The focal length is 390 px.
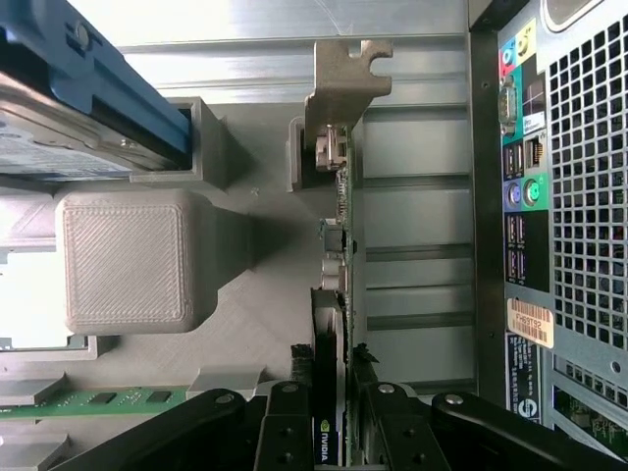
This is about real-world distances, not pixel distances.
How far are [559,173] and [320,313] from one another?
0.117m

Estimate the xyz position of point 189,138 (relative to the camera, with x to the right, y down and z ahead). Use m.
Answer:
(-0.055, -0.046, 0.173)

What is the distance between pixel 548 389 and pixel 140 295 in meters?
0.214

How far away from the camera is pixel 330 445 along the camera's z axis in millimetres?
131

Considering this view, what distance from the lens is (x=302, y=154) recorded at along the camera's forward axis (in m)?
0.187

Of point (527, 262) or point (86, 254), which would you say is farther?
point (527, 262)

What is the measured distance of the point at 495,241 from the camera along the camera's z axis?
0.204m

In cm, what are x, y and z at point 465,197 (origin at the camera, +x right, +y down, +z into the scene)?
(8.7, -2.4, 21.9)

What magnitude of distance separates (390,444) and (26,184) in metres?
0.205

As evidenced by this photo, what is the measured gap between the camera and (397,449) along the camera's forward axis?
76mm

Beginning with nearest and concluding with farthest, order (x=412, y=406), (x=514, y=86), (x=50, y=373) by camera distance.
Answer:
(x=412, y=406) → (x=514, y=86) → (x=50, y=373)

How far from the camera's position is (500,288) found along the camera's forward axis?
0.206 m

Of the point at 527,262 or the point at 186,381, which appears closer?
the point at 527,262

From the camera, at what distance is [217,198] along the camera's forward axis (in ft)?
0.696

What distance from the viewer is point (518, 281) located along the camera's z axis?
19.2 centimetres

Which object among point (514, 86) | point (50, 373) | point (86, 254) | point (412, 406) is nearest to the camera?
point (86, 254)

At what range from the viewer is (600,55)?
135 mm

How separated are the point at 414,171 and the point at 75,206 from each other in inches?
7.16

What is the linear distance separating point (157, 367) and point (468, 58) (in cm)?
24.0

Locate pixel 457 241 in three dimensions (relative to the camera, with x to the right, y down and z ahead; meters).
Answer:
(0.083, 0.001, 0.220)

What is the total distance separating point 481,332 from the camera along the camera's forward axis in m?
0.209

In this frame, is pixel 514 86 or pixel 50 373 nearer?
pixel 514 86

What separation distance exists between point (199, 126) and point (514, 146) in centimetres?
15.2
